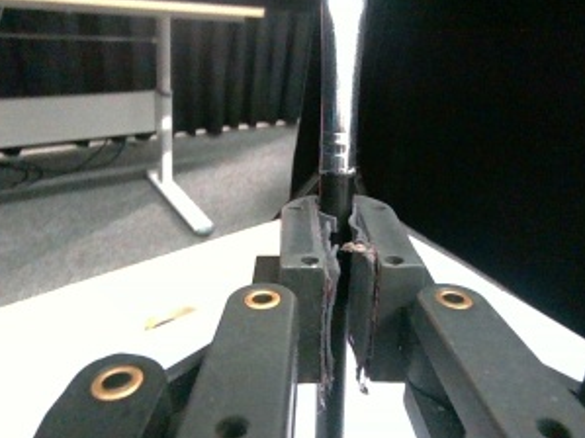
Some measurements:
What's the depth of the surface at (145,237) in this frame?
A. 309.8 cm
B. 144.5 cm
B.
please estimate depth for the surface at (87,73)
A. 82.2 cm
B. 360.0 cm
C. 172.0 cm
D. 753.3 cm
C.
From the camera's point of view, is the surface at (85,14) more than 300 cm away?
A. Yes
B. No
B.
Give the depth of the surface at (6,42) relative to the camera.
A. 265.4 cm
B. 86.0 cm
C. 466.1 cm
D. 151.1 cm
D.
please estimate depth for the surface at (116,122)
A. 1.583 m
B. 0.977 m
A.
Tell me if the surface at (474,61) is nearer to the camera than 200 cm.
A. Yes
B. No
A.
